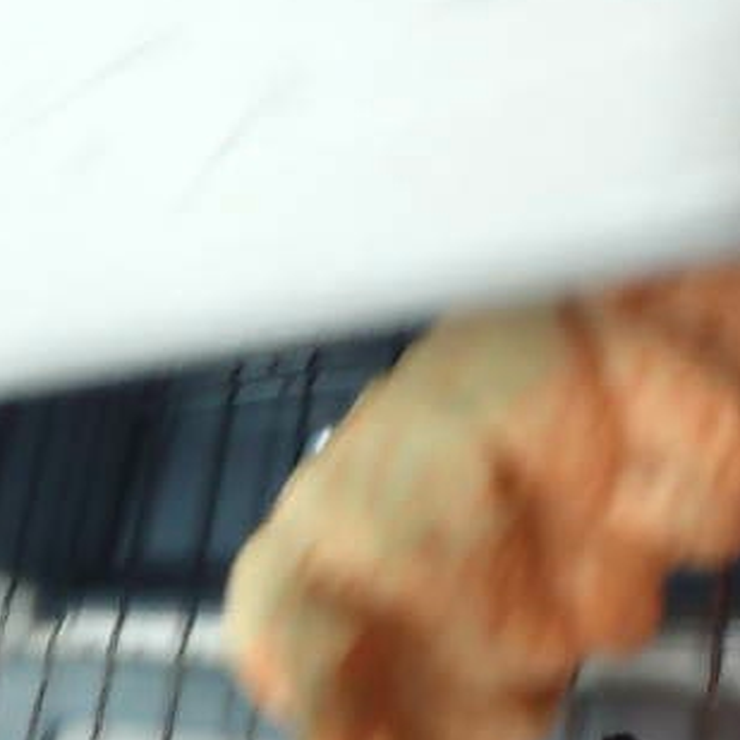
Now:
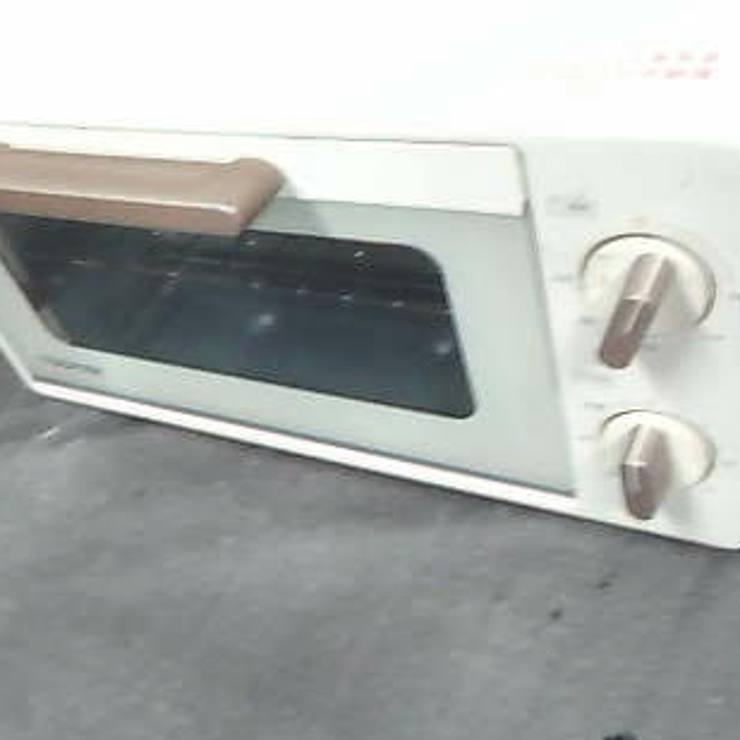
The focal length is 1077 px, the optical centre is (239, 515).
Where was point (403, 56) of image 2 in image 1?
out of view
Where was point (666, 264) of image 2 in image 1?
out of view
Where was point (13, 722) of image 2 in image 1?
out of view
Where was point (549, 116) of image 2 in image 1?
out of view
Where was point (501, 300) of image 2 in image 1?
out of view
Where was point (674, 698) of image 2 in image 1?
out of view
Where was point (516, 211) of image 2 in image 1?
out of view
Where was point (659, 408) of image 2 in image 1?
out of view
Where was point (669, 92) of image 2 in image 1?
out of view
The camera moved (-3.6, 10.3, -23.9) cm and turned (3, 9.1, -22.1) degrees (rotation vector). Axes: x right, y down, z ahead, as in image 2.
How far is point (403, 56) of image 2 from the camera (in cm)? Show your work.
In image 1: out of view, so can't triangulate
Depth ≈ 32.4 cm
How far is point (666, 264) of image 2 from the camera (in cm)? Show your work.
In image 1: out of view, so can't triangulate
Depth ≈ 29.4 cm
